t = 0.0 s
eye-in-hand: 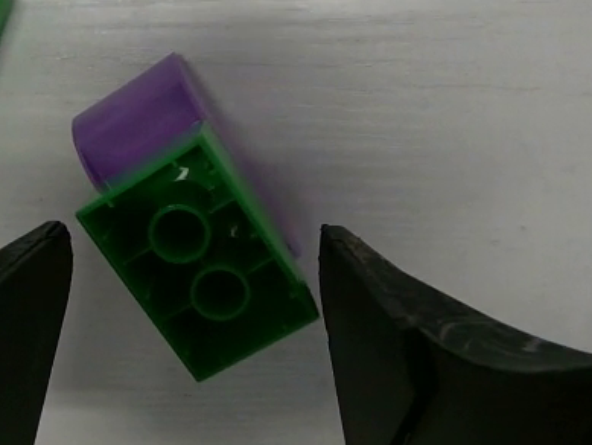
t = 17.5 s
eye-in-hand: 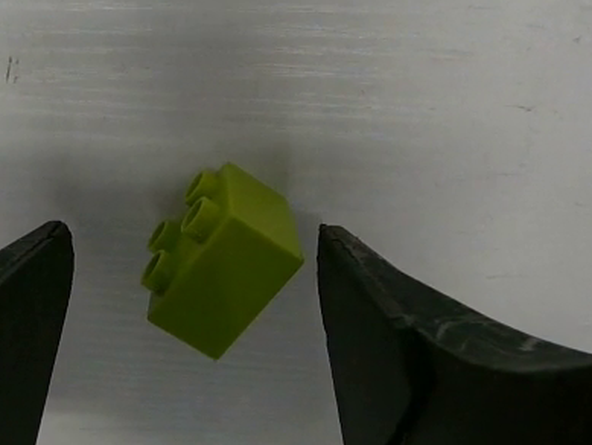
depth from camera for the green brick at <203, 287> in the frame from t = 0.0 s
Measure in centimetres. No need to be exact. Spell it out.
Thirteen centimetres
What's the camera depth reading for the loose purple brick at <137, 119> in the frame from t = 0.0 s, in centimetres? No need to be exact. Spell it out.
Fourteen centimetres
